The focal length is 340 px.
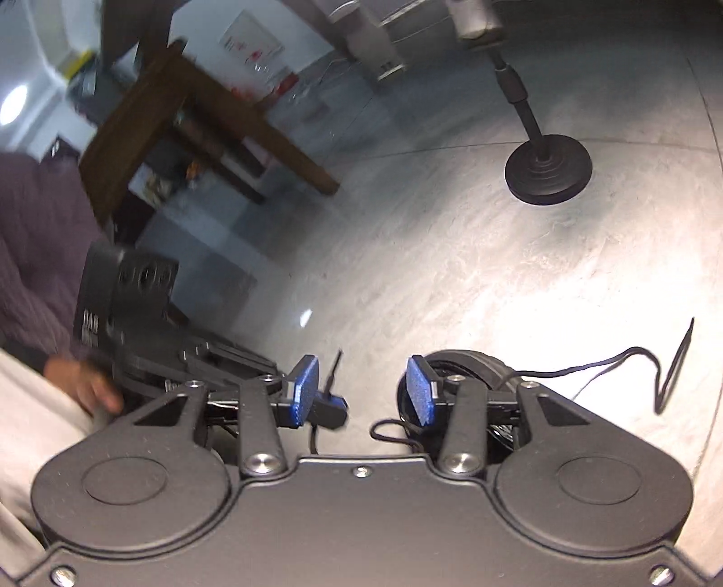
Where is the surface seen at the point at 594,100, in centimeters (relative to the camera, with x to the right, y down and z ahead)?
(32.9, -26.7, 34.3)

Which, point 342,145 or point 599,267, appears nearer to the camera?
point 599,267

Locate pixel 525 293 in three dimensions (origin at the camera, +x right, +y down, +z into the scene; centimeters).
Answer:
(15.7, 0.5, 30.3)

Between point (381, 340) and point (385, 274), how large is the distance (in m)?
0.095

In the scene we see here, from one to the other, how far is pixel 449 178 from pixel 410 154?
5.22 inches

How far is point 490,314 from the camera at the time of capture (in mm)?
317

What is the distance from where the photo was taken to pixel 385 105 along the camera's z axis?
747 mm

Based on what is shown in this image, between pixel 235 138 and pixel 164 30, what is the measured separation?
18.53 inches

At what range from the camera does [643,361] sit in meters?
0.197

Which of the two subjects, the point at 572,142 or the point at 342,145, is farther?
the point at 342,145

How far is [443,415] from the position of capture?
8.6cm

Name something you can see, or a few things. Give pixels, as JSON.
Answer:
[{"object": "loose lace", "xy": [634, 349]}]

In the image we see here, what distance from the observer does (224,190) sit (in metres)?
1.419

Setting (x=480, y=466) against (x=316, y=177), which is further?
(x=316, y=177)

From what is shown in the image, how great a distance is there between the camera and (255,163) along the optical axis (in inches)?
42.90

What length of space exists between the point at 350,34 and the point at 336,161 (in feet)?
1.788

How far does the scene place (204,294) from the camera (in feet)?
2.890

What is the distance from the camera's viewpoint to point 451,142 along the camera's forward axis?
50.1cm
